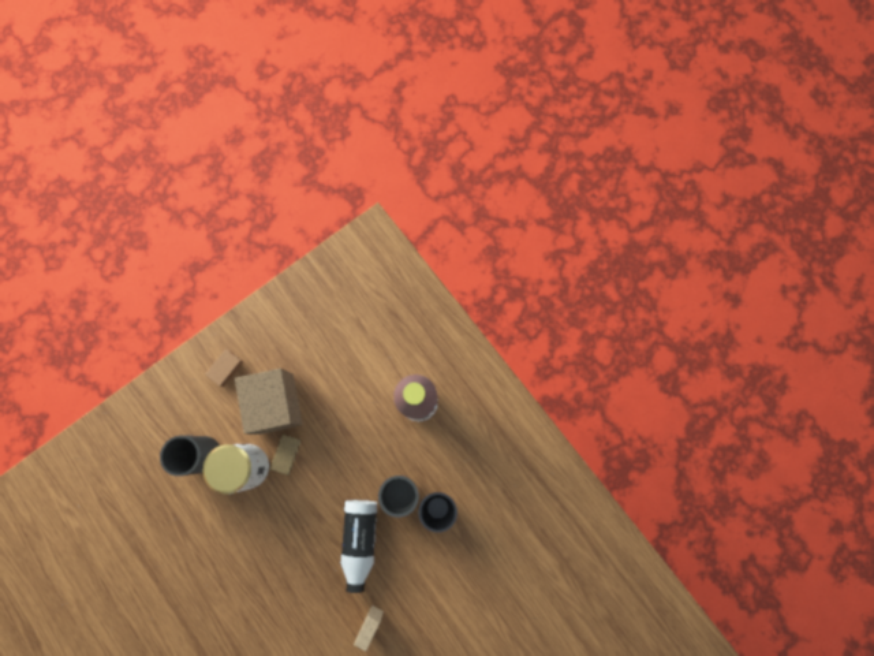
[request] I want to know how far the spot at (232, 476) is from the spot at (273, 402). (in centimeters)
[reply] Roughly 12.6 cm.
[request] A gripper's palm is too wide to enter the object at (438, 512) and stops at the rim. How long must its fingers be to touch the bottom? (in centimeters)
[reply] Roughly 6.4 cm.
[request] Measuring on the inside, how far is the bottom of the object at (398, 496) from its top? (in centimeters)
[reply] Roughly 5.5 cm.
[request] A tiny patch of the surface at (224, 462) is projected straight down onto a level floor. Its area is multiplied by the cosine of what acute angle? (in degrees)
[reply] Roughly 0 deg.
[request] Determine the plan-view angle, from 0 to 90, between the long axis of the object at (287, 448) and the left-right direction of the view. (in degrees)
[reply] Roughly 72 deg.
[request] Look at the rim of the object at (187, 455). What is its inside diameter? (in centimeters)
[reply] Roughly 5.5 cm.
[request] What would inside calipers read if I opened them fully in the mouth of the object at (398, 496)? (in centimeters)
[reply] Roughly 5.5 cm.
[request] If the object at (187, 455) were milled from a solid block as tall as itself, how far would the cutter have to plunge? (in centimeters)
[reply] Roughly 9.8 cm.
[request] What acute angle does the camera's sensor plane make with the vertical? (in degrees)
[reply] Roughly 80 deg.
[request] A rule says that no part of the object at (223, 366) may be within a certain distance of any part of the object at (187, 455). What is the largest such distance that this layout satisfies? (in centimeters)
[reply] Roughly 8.6 cm.
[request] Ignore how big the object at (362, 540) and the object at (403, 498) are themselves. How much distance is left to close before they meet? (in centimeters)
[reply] Roughly 0.9 cm.
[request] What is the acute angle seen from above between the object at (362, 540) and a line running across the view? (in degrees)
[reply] Roughly 87 deg.
